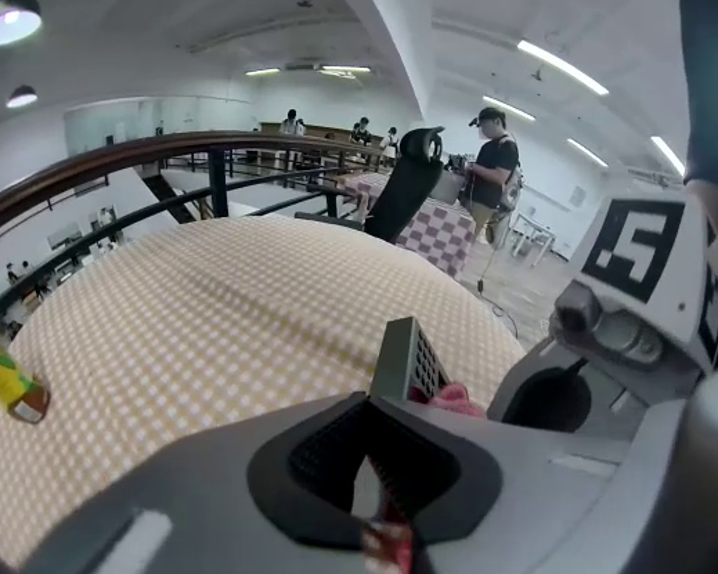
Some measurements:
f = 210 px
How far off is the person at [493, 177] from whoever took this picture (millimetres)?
The camera is 1319 millimetres from the person at [493, 177].
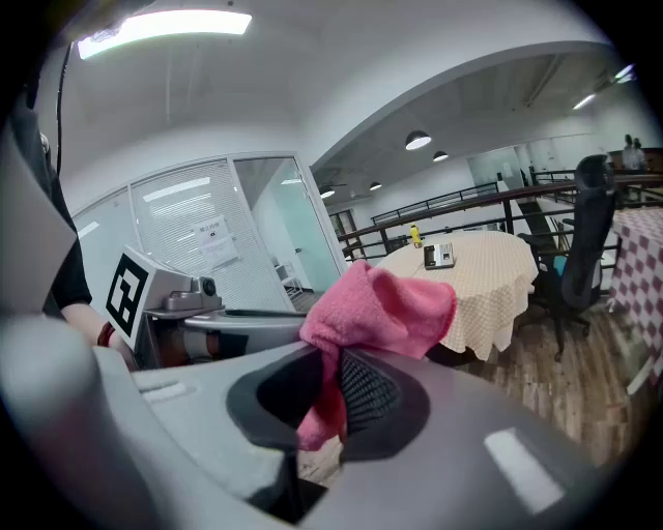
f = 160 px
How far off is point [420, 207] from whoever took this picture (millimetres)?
The camera is 6542 millimetres from point [420, 207].
